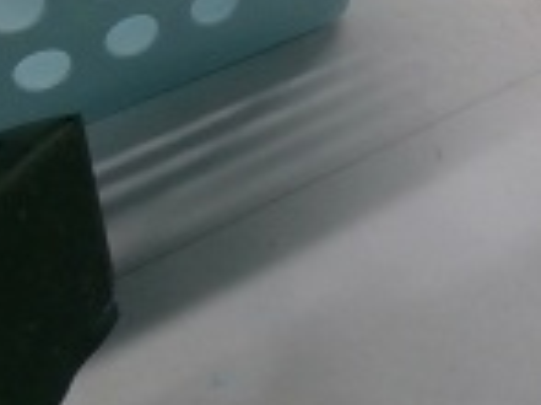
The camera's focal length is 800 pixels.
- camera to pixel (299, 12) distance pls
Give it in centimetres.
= 15.7
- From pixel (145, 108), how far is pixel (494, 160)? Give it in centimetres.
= 6.8
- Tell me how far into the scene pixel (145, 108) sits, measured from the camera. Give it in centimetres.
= 15.9
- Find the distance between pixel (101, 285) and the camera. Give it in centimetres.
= 9.2
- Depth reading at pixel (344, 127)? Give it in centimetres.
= 15.6
